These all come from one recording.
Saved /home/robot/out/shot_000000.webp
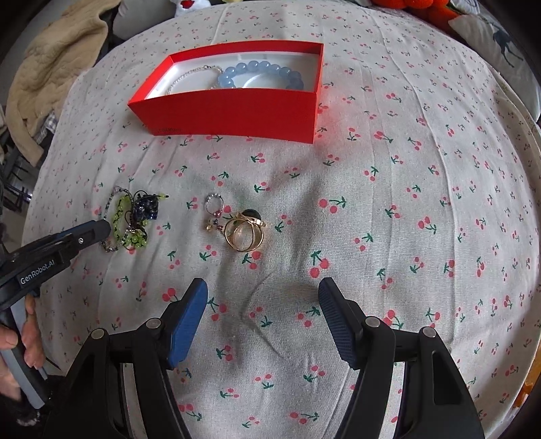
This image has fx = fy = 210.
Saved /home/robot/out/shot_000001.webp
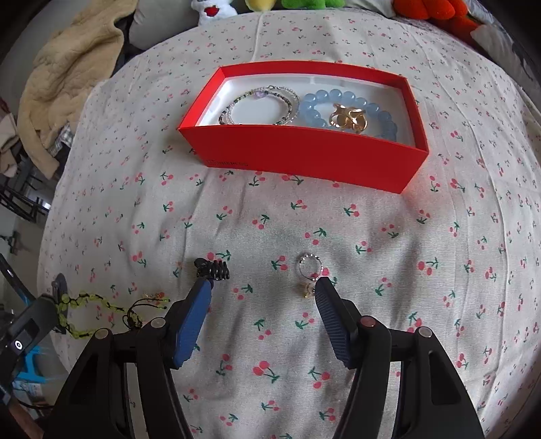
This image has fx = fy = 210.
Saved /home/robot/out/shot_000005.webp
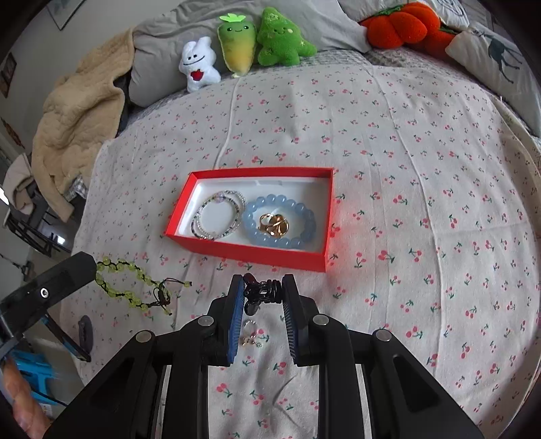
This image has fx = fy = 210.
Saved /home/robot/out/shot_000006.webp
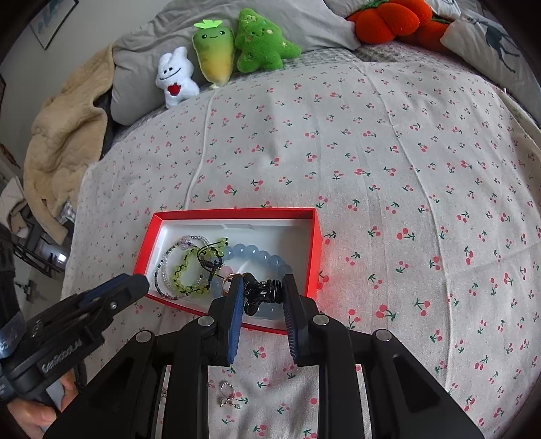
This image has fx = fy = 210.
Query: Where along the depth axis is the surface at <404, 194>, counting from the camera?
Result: 179 mm
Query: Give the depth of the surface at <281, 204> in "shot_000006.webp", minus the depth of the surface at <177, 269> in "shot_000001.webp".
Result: 63 mm
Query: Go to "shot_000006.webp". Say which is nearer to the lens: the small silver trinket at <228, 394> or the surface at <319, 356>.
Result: the surface at <319, 356>
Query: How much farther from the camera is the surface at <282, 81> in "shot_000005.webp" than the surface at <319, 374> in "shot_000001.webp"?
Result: 232 mm
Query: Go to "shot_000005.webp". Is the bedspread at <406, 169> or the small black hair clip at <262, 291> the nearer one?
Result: the small black hair clip
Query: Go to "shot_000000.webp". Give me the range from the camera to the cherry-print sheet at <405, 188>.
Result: 135 mm
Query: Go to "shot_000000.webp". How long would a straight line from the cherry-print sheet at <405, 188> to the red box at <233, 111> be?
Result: 150 mm
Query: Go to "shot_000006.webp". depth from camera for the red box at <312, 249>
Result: 139 mm
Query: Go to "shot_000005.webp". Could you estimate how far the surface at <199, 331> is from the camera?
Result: 70 mm
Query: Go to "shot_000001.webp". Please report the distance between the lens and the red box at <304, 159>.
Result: 142 mm
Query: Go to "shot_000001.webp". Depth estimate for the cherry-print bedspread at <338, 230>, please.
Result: 141 mm
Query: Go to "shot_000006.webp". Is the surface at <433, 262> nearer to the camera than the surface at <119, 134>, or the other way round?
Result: the surface at <433, 262>
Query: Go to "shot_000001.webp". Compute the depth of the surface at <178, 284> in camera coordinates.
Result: 152 mm
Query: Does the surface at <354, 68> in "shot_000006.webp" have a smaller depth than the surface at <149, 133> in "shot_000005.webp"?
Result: yep
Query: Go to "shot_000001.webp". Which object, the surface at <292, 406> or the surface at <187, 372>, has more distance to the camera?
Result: the surface at <187, 372>
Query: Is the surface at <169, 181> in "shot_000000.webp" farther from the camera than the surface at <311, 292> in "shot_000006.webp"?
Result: yep
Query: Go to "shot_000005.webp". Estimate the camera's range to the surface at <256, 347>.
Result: 188 mm
